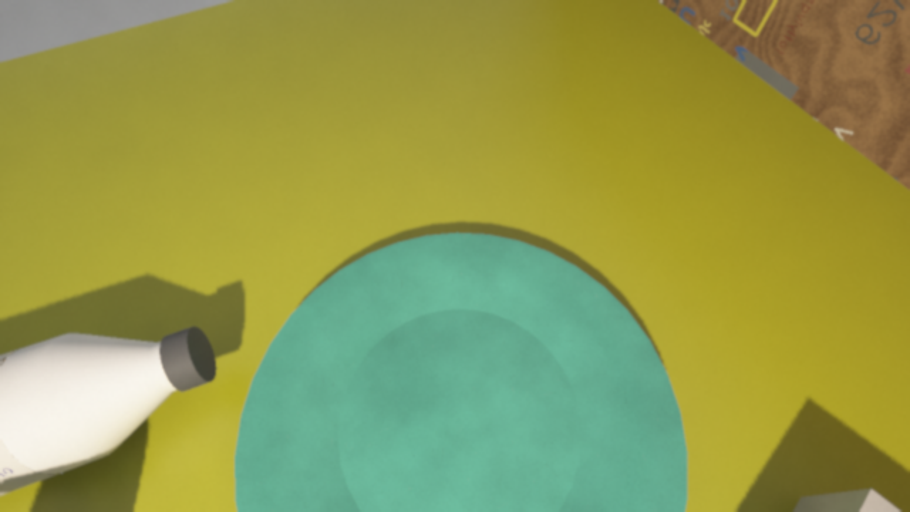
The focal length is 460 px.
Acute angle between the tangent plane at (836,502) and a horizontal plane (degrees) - 90 degrees
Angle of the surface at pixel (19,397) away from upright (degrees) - 76 degrees
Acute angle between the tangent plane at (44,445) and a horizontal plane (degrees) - 58 degrees
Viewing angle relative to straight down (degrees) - 32 degrees
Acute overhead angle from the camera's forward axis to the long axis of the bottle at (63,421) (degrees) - 71 degrees
